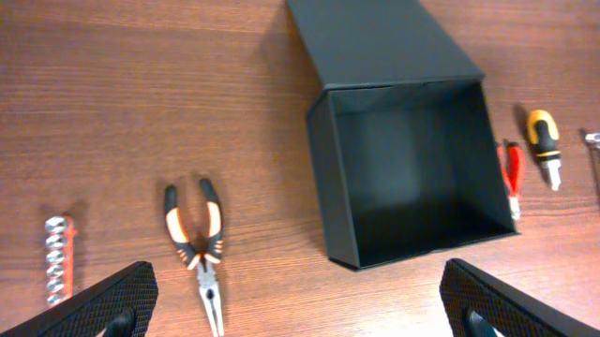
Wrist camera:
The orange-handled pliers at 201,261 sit 25.3 cm from the gripper's fingertips.
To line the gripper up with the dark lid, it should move 9.3 cm to the right and 4.8 cm up.
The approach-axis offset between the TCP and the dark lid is 32.2 cm.
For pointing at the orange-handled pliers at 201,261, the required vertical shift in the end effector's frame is down.
